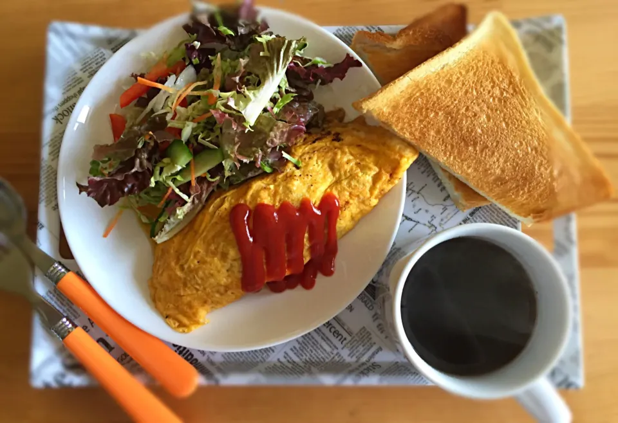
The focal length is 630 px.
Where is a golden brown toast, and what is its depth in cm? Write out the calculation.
Position in the image: (493, 126)
Edge pixels: (416, 68), (597, 201)
Apparent size = √((597 - 416)² + (201 - 68)²) = 225 px
True size ≈ 14.5 cm
Depth = focal length × true size / apparent size = 630 × 14.5 / 225 = 40.6 cm
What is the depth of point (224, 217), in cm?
40.5
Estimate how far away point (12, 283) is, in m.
0.433
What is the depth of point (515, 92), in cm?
39.6
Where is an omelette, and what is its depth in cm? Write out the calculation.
Position in the image: (210, 233)
Edge pixels: (152, 299), (394, 135)
Apparent size = √((394 - 152)² + (299 - 135)²) = 292 px
True size ≈ 19.1 cm
Depth = focal length × true size / apparent size = 630 × 19.1 / 292 = 41.2 cm
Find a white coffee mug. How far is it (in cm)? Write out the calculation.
Position in the image: (539, 342)
Edge pixels: (434, 234), (570, 420)
Apparent size = √((570 - 434)² + (420 - 234)²) = 230 px
True size ≈ 12.6 cm
Depth = focal length × true size / apparent size = 630 × 12.6 / 230 = 34.5 cm
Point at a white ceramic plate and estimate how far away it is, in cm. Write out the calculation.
Position in the image: (135, 249)
Edge pixels: (63, 141), (364, 285)
Apparent size = √((364 - 63)² + (285 - 141)²) = 334 px
True size ≈ 22.3 cm
Depth = focal length × true size / apparent size = 630 × 22.3 / 334 = 42.1 cm
